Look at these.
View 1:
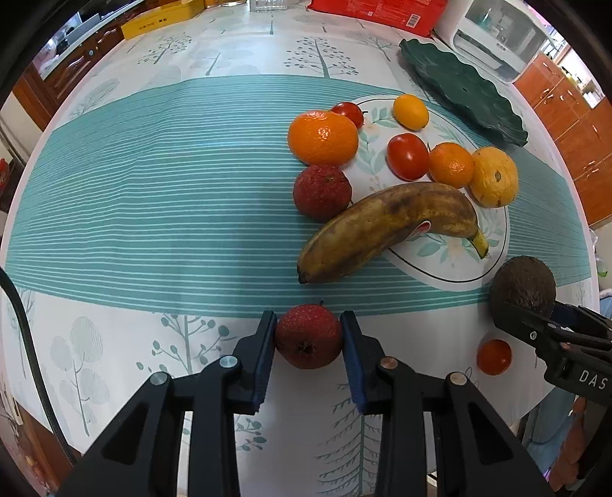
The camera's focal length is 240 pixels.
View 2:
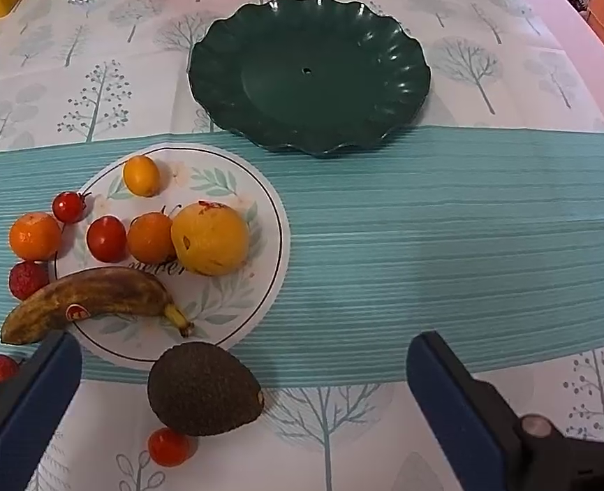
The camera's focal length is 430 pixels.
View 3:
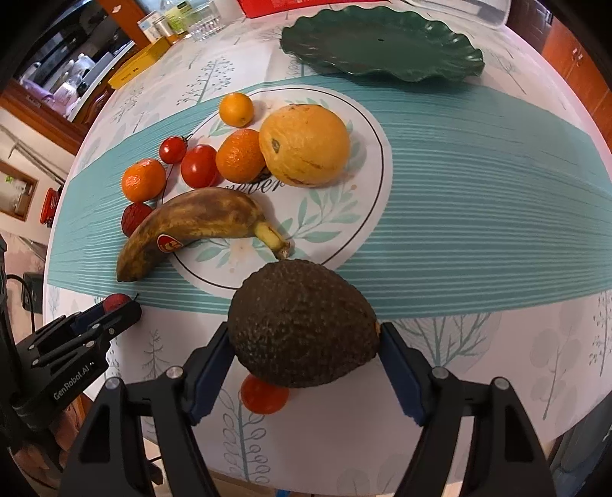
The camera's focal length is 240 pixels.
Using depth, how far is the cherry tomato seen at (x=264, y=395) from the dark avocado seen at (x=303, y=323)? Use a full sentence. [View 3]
Measured in 3D, the distance from the cherry tomato seen at (x=264, y=395) to the dark avocado seen at (x=303, y=323) is 6.2 cm.
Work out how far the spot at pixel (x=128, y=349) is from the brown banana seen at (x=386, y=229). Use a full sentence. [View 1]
The Euclidean distance from the spot at pixel (x=128, y=349) to the brown banana seen at (x=386, y=229) measures 17.3 cm.
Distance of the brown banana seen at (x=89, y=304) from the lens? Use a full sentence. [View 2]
The brown banana seen at (x=89, y=304) has a depth from the camera of 27.8 cm.
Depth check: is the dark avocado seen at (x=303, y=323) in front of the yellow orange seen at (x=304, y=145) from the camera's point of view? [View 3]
yes
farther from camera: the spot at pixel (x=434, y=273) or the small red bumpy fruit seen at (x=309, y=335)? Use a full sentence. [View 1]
Out of the spot at pixel (x=434, y=273) and the small red bumpy fruit seen at (x=309, y=335), the one further from the camera is the spot at pixel (x=434, y=273).
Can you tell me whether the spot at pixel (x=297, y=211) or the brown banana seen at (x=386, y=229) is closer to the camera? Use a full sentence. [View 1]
Of the spot at pixel (x=297, y=211) and the brown banana seen at (x=386, y=229), nearest the camera position is the brown banana seen at (x=386, y=229).
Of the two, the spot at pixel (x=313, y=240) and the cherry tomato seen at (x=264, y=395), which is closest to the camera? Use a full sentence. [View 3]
In the comparison between the spot at pixel (x=313, y=240) and the cherry tomato seen at (x=264, y=395), the closer to the camera is the cherry tomato seen at (x=264, y=395).
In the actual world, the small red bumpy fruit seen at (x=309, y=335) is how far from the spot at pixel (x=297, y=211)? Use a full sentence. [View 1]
The distance from the small red bumpy fruit seen at (x=309, y=335) to the spot at pixel (x=297, y=211) is 8.0 cm.
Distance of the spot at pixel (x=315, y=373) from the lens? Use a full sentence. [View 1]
The depth of the spot at pixel (x=315, y=373) is 12.4 cm.
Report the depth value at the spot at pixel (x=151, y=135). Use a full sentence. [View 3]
The range from the camera to the spot at pixel (x=151, y=135) is 21.7 cm.
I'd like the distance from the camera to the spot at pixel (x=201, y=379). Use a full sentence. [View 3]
Judging by eye, the spot at pixel (x=201, y=379) is 7.0 cm from the camera.
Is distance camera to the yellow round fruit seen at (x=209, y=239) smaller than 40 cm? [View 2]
yes
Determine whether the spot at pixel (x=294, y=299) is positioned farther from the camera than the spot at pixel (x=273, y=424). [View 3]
no
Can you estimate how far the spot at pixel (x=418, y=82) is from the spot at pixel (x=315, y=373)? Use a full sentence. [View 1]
The segment joining the spot at pixel (x=315, y=373) and the spot at pixel (x=418, y=82) has a length of 34.0 cm.
